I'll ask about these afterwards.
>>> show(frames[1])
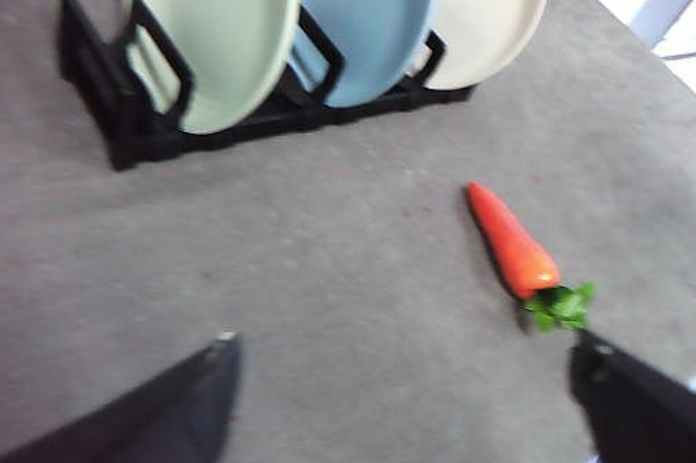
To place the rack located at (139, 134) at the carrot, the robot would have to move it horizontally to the right in the image.
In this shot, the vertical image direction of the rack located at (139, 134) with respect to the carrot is up.
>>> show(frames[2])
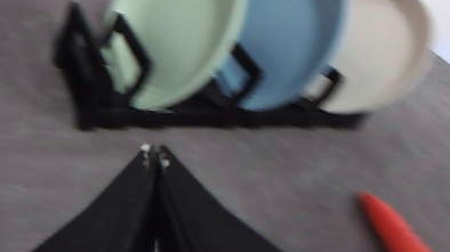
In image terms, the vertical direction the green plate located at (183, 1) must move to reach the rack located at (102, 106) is down.
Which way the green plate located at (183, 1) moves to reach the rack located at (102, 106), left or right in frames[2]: left.
